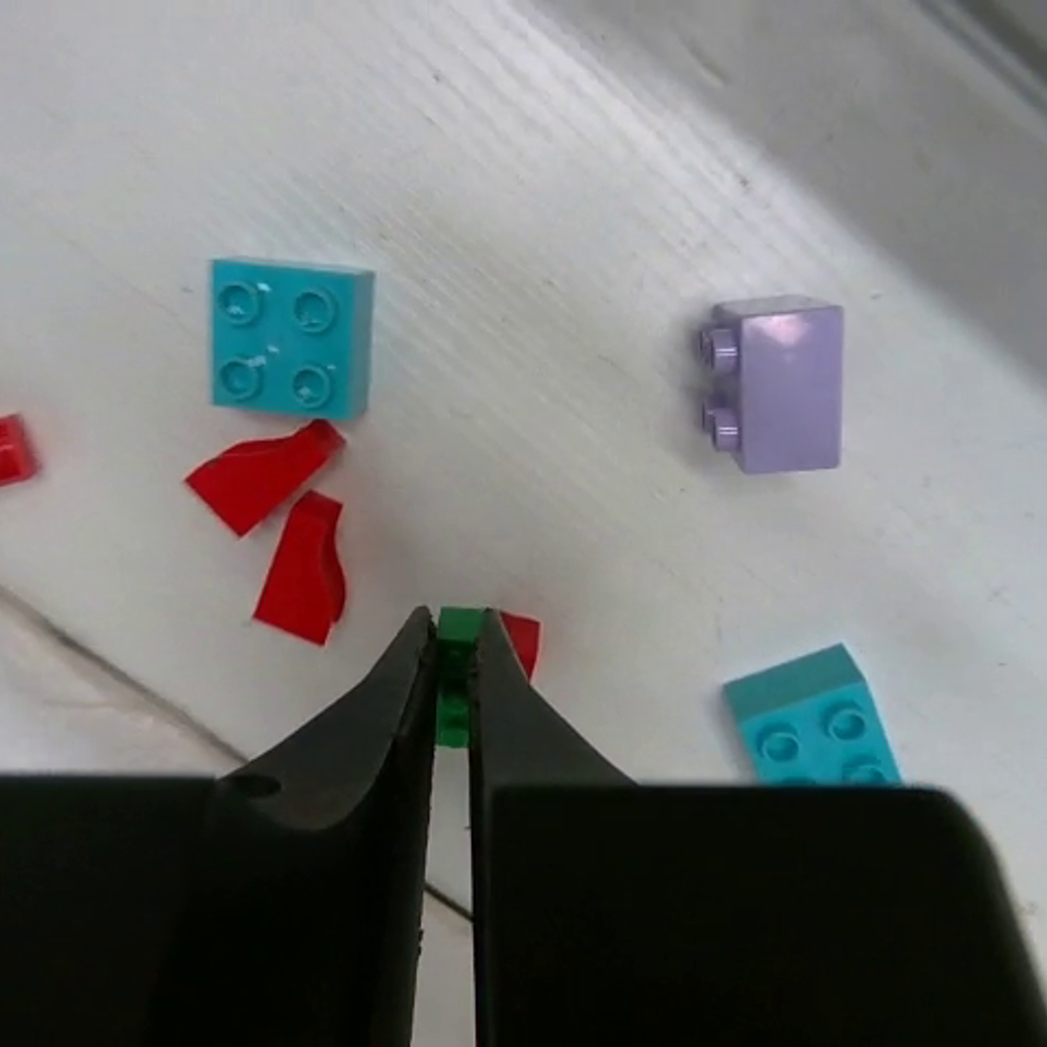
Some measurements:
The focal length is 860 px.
Does the light blue brick near column 291, row 326 measure less than 2 centimetres in width? Format: JSON Answer: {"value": false}
Compared with the purple lego near column 771, row 350, is the light blue brick near column 291, row 326 on the right or the left in the picture? Format: JSON Answer: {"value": "left"}
